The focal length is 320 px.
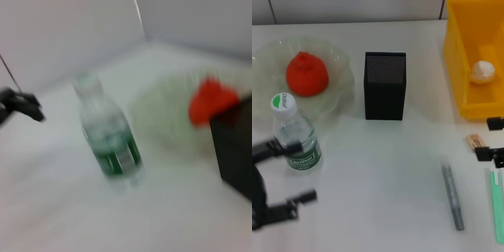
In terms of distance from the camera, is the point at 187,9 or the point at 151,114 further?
the point at 187,9

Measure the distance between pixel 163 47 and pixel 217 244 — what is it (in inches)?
27.51

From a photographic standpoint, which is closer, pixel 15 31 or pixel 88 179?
pixel 88 179

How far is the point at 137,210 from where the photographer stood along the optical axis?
16.44 inches

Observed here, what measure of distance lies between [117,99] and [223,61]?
262mm

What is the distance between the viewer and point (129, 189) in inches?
17.92

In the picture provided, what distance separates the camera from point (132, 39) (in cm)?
97.6

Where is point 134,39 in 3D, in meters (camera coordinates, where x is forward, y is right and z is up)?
(0.981, 0.027, 0.264)

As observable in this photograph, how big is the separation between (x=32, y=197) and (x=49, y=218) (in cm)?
6.7

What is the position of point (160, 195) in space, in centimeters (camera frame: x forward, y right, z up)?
(42.5, 4.7, -9.4)

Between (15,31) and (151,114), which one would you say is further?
(15,31)

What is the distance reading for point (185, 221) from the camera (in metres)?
0.378

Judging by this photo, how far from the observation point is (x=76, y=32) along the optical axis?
2.909 feet

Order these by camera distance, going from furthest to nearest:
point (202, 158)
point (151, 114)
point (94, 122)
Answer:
point (151, 114), point (202, 158), point (94, 122)

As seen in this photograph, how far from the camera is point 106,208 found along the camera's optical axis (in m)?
0.438

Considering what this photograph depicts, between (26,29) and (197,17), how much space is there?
1.394ft

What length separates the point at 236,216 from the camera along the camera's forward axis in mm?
361

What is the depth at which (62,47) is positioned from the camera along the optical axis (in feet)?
2.895

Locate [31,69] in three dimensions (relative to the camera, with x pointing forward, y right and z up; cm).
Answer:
(86.2, -25.0, 15.1)

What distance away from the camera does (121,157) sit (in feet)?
1.345

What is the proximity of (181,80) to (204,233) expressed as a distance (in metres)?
0.315

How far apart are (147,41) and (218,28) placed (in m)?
0.305

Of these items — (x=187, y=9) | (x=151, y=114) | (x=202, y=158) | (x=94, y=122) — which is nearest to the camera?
(x=94, y=122)
